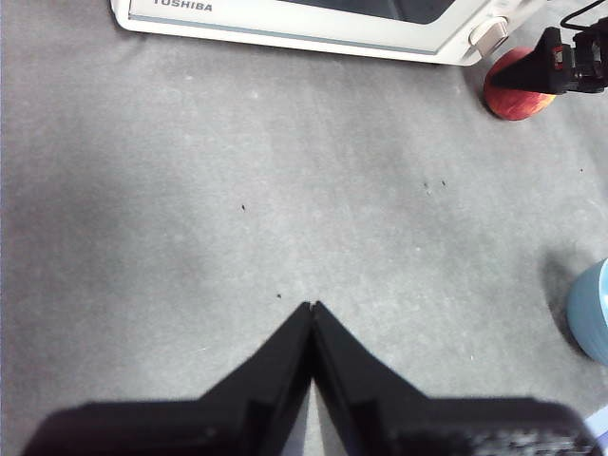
Input: As a diptych made by cutting this image in two, which panel omits the blue bowl at (587, 296), right or left?
Output: left
Input: If the arm reached for the image centre instead of the blue bowl at (587, 296), which way would it need to shift to reach the blue bowl at (587, 296), left or right?
Output: right
Input: With col = int(2 * x / width), which index would the apple get, column 1 or column 0?
Output: column 1
Input: Tapping the apple on its right edge sends it which way, toward the centre or away from the centre of the image?
Output: toward the centre
